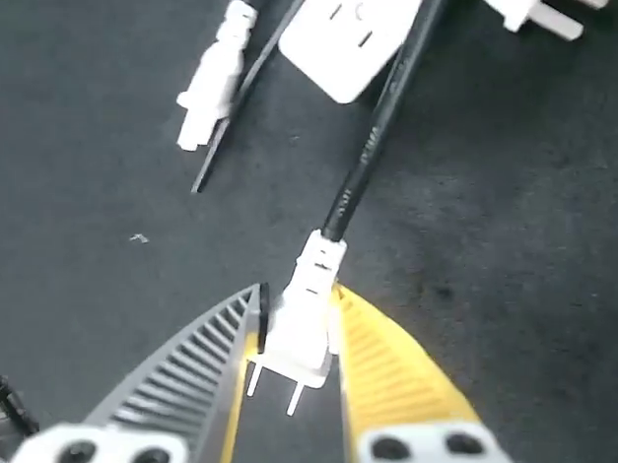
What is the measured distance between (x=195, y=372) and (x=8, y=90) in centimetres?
18.4

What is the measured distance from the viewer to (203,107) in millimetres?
167

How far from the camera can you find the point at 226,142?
0.187 meters

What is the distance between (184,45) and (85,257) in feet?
0.403

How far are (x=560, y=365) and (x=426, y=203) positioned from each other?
0.087 meters

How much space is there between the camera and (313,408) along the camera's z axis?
0.229 meters

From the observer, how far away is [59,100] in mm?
196

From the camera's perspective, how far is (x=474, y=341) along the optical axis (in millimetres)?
190

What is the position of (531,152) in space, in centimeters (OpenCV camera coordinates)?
(7.6, -2.7, 15.7)

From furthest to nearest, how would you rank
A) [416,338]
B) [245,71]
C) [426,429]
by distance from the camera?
[416,338]
[245,71]
[426,429]

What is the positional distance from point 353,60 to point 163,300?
0.501ft

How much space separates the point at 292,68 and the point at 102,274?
0.146 metres

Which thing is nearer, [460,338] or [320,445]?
[460,338]

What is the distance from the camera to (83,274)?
0.235 meters

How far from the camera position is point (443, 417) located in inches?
3.17

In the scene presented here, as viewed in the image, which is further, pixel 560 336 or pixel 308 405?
pixel 308 405

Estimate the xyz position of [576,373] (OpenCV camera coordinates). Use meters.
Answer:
(0.108, 0.057, 0.184)

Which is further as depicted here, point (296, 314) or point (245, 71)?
point (245, 71)

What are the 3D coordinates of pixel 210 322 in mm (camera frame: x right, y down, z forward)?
(-24, 22, 108)

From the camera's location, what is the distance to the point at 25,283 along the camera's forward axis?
249 millimetres

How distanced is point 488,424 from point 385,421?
0.150 metres

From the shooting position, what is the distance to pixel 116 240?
0.220m

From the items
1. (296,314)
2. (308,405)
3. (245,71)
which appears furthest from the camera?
(308,405)
